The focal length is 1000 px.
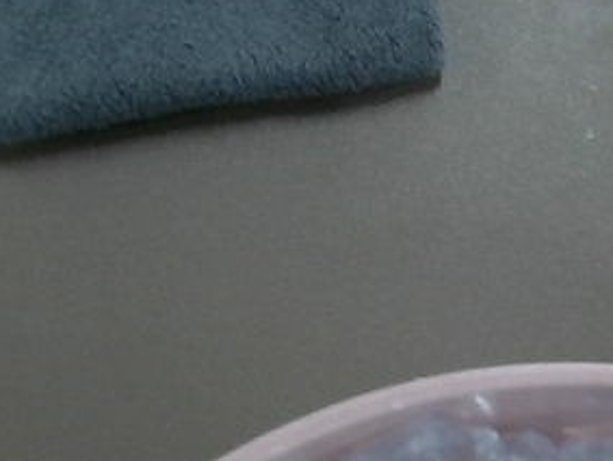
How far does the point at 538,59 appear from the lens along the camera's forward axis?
10.50 inches

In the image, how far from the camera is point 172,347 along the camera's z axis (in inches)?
9.86

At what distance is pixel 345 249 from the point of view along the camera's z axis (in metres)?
0.255

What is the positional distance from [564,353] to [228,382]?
3.31 inches

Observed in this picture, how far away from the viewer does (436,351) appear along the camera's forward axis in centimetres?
24.8

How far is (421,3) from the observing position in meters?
0.256

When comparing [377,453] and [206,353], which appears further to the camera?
[206,353]

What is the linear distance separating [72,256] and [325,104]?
74 mm

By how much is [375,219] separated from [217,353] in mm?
52

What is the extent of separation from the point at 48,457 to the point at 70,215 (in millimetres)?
60

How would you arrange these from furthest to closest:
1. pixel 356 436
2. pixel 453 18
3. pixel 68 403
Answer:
pixel 453 18 → pixel 68 403 → pixel 356 436

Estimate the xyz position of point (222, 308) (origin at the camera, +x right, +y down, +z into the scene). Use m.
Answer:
(-0.021, 0.019, 0.252)

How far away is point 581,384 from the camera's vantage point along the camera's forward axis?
0.146 metres

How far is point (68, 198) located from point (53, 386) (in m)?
0.047

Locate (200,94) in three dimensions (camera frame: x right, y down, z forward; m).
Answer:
(-0.025, -0.033, 0.257)

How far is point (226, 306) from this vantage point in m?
0.252

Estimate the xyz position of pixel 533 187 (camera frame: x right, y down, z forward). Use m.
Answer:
(0.059, -0.012, 0.257)

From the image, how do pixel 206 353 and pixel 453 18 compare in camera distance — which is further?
pixel 453 18

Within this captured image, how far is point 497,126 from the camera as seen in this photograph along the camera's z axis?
0.262m

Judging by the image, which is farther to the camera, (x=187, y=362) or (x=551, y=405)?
(x=187, y=362)

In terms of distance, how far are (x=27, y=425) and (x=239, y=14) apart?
4.45 inches

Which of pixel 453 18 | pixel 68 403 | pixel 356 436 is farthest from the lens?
pixel 453 18

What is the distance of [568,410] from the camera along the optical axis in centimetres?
15.3
